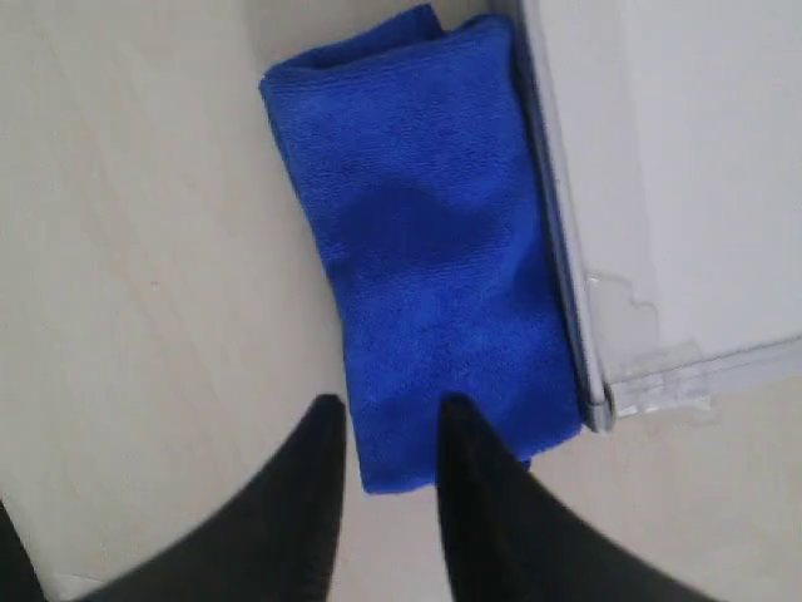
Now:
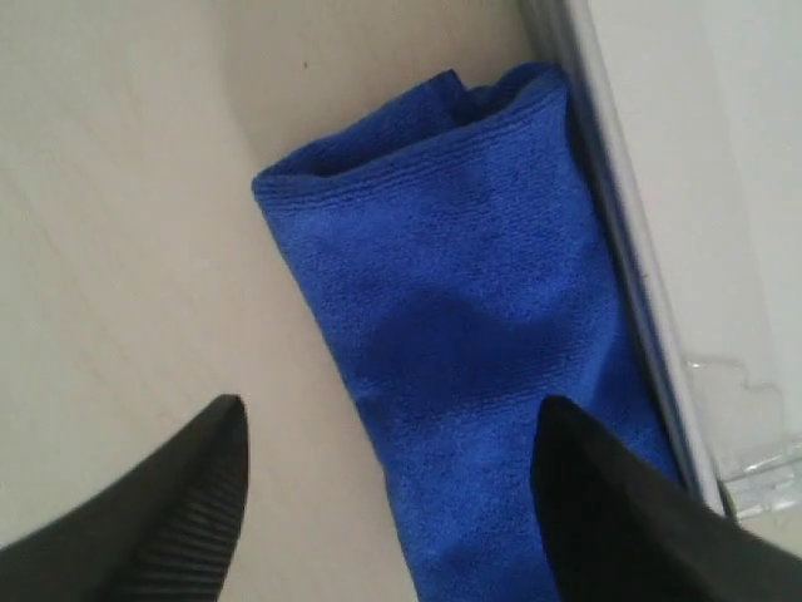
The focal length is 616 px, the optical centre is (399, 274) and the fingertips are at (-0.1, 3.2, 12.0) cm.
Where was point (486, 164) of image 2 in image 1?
[448, 71]
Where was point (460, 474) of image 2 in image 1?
[404, 329]
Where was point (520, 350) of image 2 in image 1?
[460, 230]
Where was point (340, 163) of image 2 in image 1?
[335, 62]
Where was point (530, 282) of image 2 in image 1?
[473, 176]
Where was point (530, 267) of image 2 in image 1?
[474, 163]
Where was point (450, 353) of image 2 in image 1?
[406, 227]
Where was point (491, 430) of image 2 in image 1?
[432, 292]
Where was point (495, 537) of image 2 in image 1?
[425, 391]
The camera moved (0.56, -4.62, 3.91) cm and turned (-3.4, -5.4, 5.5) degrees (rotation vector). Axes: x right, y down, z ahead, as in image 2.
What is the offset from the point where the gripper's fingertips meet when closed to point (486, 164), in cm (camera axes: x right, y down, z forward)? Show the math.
Same point in image 1: (448, 71)
Lens distortion: small
Corrected for the turn = (448, 71) rotated by (3.4, 5.4, -5.5) degrees = (486, 20)
Disparity in y = 20 − 164 = -144 px
Pixels from centre = 20 − 274 = -254 px
Depth = (focal length × move down − pixels from centre × move ahead) / disparity = (616 × (-4.62) − (-254) × 3.91) / (-144) = (-2845.92 − (-993.14)) / (-144) = -1852.78 / (-144) = 12.9 cm
Right of the camera = (x − centre x) × depth / focal length = (486 − 399) × 12.9 / 616 = 1.8 cm
Down from the camera = (y − centre y) × depth / focal length = (164 − 274) × 12.9 / 616 = -2.3 cm
Offset = (right, down, depth) − fingertips = (1.8, -2.3, 12.9) − (-0.1, 3.2, 12.0) = (1.9, -5.5, 0.9) cm
Between the fingers? no
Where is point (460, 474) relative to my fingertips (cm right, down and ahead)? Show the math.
Same point in image 1: (404, 329)
Lens distortion: small
Corrected for the turn = (404, 329) rotated by (3.4, 5.4, -5.5) degrees = (466, 289)
Disparity in y = 289 − 474 = -185 px
Pixels from centre = 289 − 274 = 15 px
Depth = (focal length × move down − pixels from centre × move ahead) / disparity = (616 × (-4.62) − 15 × 3.91) / (-185) = (-2845.92 − 58.65) / (-185) = -2904.57 / (-185) = 15.7 cm
Right of the camera = (x − centre x) × depth / focal length = (460 − 399) × 15.7 / 616 = 1.6 cm
Down from the camera = (y − centre y) × depth / focal length = (474 − 274) × 15.7 / 616 = 5.1 cm
Offset = (right, down, depth) − fingertips = (1.6, 5.1, 15.7) − (-0.1, 3.2, 12.0) = (1.7, 1.9, 3.7) cm
Between the fingers? no
